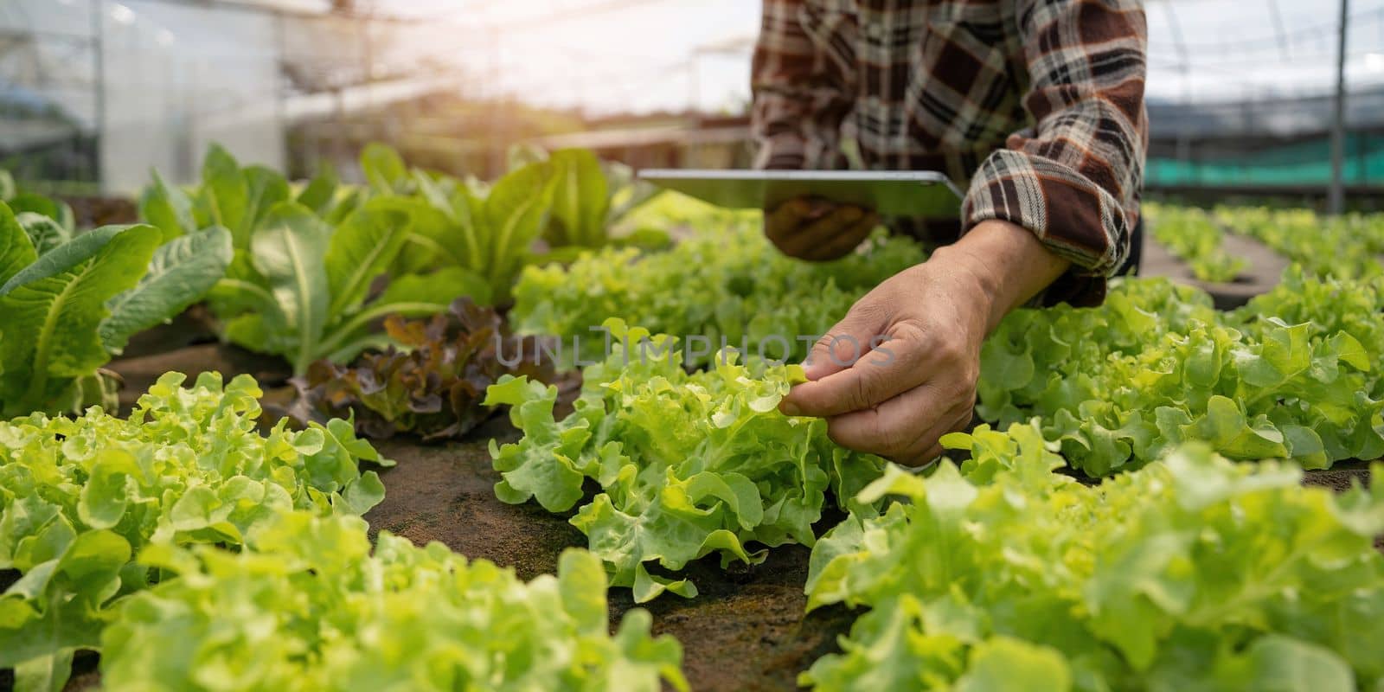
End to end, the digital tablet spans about 240 mm.
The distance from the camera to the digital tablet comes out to 926 mm.
